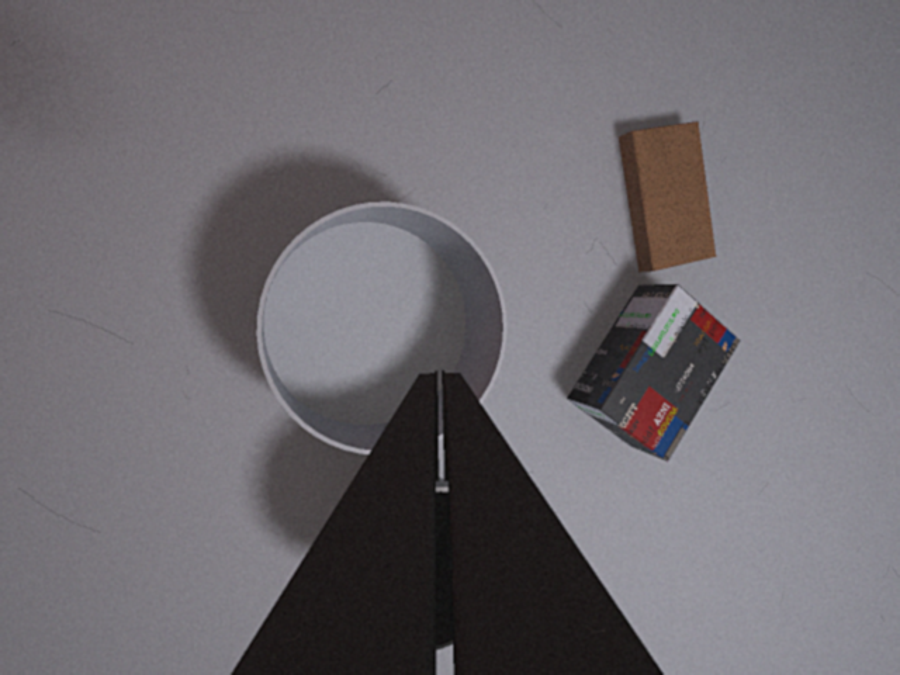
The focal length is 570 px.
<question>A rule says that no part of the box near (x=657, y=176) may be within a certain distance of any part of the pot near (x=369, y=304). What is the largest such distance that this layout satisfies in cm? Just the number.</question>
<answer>12.1</answer>
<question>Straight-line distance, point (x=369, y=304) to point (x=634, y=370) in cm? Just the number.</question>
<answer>15.7</answer>
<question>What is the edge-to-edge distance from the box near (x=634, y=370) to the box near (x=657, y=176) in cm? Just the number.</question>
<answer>0.8</answer>
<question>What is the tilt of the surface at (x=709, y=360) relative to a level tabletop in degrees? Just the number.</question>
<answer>0</answer>
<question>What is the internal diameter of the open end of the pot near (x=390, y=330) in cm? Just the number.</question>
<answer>11.3</answer>
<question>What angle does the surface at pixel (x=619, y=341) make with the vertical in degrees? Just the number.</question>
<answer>0</answer>
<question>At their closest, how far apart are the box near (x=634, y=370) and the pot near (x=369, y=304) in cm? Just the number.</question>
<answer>7.5</answer>
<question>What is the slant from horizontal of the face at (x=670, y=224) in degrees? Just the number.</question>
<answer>0</answer>
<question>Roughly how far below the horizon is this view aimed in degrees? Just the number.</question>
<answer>72</answer>
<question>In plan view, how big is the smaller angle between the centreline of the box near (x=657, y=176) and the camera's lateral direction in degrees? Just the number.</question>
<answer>78</answer>
